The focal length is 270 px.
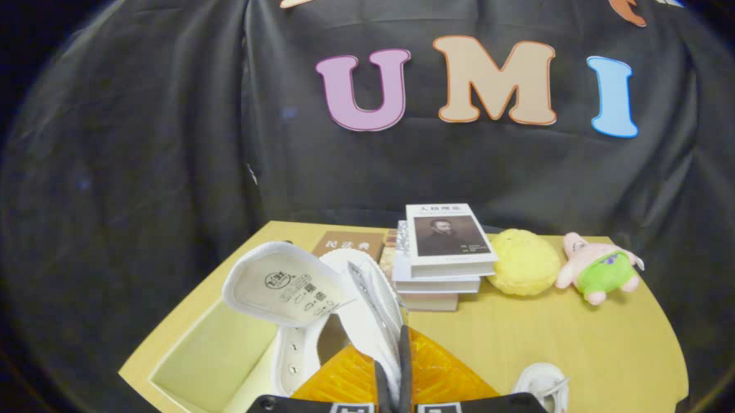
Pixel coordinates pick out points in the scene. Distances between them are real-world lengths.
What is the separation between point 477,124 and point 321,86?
1.846 ft

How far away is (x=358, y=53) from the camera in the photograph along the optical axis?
2.587 feet

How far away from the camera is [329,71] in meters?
0.85

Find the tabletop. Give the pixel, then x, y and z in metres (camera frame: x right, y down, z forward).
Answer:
(565, 330), at (0.374, 0.270, 0.361)

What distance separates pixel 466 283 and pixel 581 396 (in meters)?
0.34

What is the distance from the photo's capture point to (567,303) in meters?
0.43

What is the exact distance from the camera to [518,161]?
75.3 centimetres

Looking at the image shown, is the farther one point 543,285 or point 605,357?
point 543,285

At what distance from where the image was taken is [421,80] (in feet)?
2.50

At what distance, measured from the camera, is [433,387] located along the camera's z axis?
7.7cm

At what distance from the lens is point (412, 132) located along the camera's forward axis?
852 mm

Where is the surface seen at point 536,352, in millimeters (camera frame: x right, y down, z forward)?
(289, 290, 336)

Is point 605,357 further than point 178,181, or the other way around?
point 178,181

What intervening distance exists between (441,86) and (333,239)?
2.033 feet

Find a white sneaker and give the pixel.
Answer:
(327, 315)

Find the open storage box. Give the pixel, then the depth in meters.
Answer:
(211, 364), 0.288 meters

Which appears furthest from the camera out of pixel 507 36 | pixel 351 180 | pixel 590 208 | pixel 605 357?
pixel 351 180

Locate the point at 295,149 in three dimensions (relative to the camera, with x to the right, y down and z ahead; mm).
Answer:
(-285, -258, 1021)

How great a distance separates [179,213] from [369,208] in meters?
0.71

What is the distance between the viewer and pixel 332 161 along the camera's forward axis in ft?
3.27
